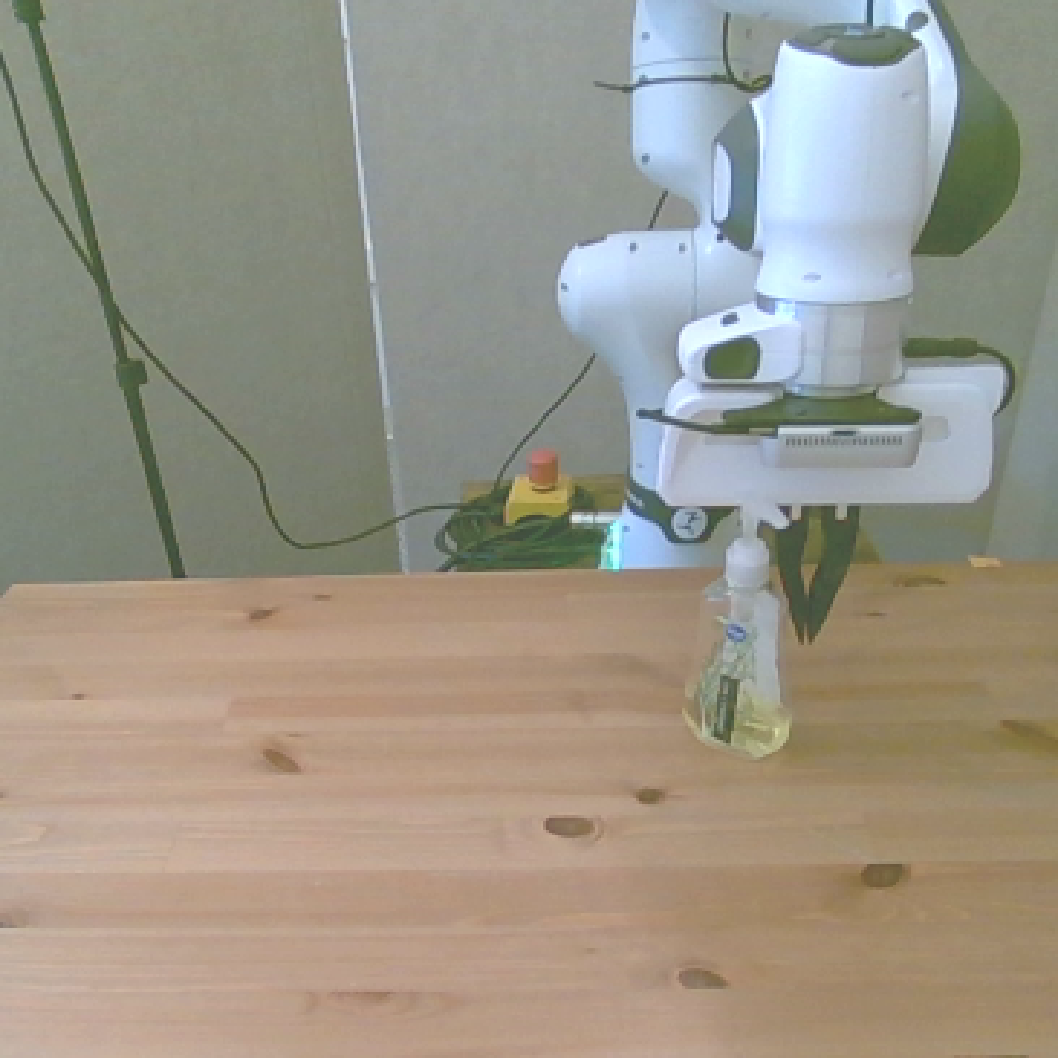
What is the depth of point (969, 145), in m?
0.655
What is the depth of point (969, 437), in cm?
66.4
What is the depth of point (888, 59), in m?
0.566
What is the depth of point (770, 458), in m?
0.679
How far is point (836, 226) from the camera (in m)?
0.593
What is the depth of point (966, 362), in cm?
65.9
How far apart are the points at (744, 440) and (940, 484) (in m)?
0.119
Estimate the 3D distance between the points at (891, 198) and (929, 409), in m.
0.125
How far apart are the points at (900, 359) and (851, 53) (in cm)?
15.9
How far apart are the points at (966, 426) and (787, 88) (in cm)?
21.3
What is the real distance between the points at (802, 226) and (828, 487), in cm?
15.4
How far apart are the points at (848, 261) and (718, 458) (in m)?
0.131
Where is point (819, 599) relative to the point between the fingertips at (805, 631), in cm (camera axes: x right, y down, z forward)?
0.3, -2.0, -2.3
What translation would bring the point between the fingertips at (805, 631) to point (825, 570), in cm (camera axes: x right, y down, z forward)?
0.4, -3.7, -3.3
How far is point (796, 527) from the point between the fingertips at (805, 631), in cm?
7.9
